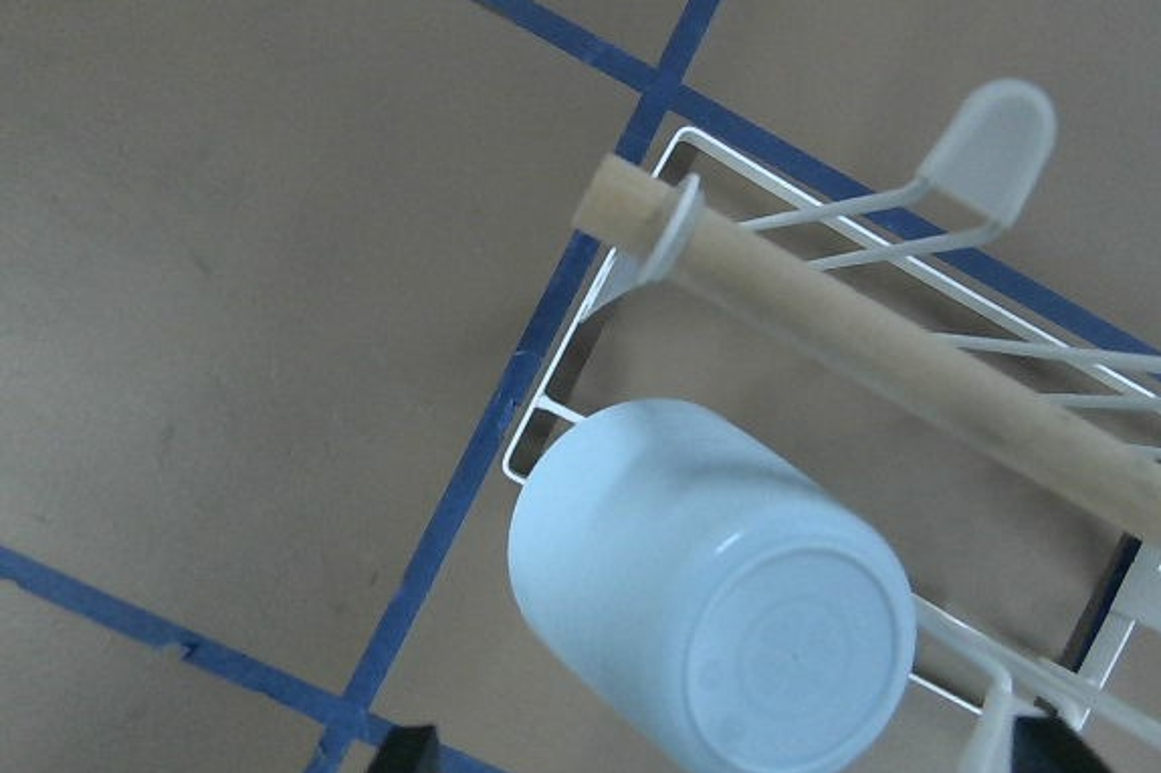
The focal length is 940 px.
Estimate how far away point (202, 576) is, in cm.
30.9
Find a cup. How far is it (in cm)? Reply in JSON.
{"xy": [729, 606], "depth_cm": 16.7}
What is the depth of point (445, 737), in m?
0.320
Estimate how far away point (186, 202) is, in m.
0.306
